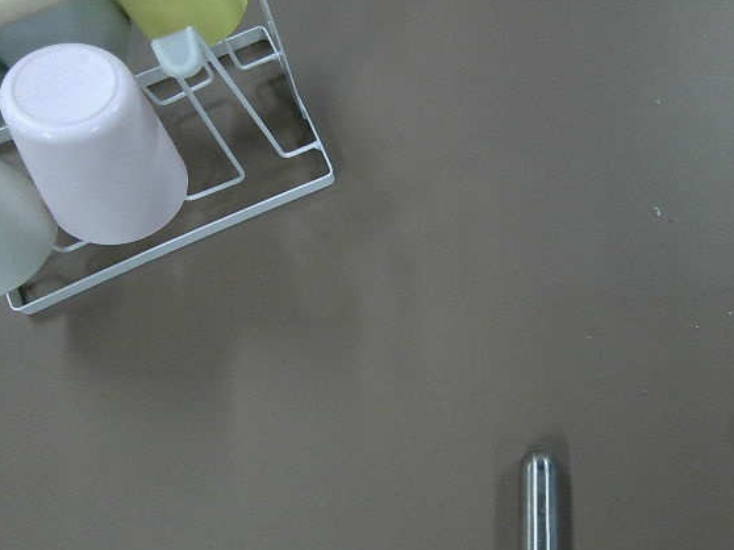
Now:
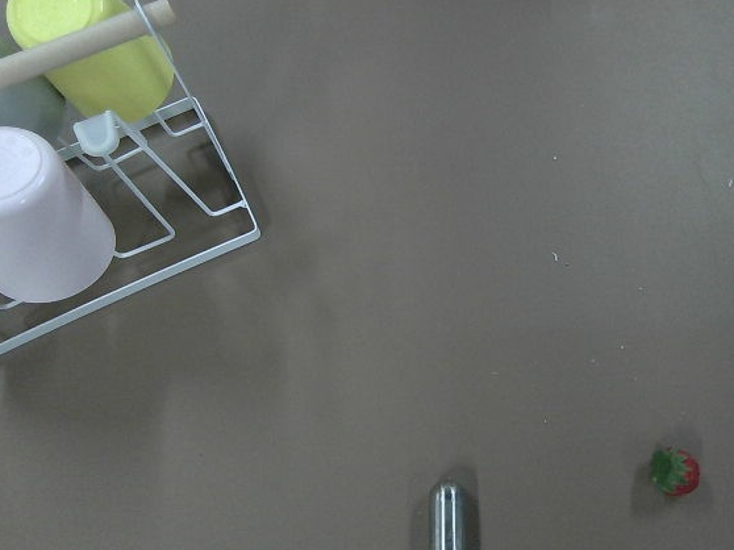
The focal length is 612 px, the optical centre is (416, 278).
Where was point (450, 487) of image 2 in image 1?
[543, 458]
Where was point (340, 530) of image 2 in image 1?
[421, 499]
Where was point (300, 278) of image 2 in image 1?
[378, 227]
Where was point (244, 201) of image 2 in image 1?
[317, 142]
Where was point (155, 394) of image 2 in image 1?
[225, 347]
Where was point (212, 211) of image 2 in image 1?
[284, 151]
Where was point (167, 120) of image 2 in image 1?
[236, 51]
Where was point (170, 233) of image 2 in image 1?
[240, 175]
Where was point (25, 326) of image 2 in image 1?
[87, 271]
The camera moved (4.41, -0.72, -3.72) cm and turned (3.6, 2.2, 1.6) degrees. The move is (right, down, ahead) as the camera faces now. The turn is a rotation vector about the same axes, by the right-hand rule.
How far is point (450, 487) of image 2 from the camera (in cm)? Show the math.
In image 1: (543, 458)
Lens distortion: small
Without the rotation = (543, 458) rotated by (-3.6, -2.2, -1.6) degrees = (527, 496)
Parallax in x = 527 - 450 = 77 px
Pixels from centre = 527 - 416 = 111 px
Depth = (focal length * move right - pixels from centre * move ahead) / parallax = (612 * 4.41 - 111 * (-3.72)) / 77 = (2698.92 - (-412.92)) / 77 = 3111.84 / 77 = 40.4 cm
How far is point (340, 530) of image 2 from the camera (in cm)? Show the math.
In image 1: (421, 499)
Lens distortion: small
Without the rotation = (421, 499) rotated by (-3.6, -2.2, -1.6) degrees = (404, 544)
Parallax in x = 404 - 340 = 64 px
Pixels from centre = 404 - 416 = -12 px
Depth = (focal length * move right - pixels from centre * move ahead) / parallax = (612 * 4.41 - (-12) * (-3.72)) / 64 = (2698.92 - 44.64) / 64 = 2654.28 / 64 = 41.5 cm
